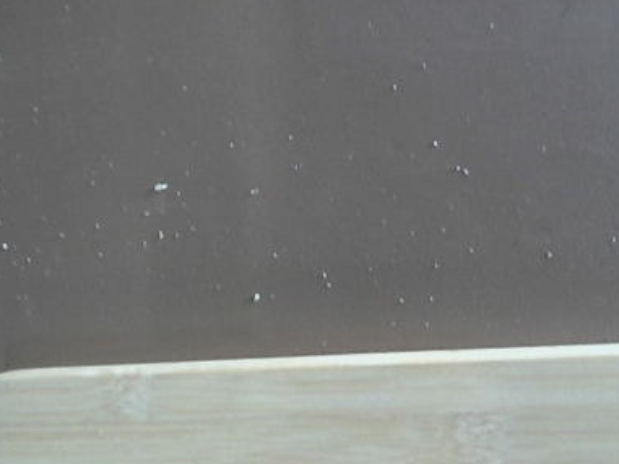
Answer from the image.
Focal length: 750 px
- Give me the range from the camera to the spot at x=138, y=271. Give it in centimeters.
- 26.8 cm
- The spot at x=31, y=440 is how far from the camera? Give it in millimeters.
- 264 mm
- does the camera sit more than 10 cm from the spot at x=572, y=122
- yes
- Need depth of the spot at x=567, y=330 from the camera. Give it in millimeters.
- 243 mm
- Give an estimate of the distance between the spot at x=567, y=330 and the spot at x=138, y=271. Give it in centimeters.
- 14.7 cm
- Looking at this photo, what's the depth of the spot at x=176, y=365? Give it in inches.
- 10.2 in
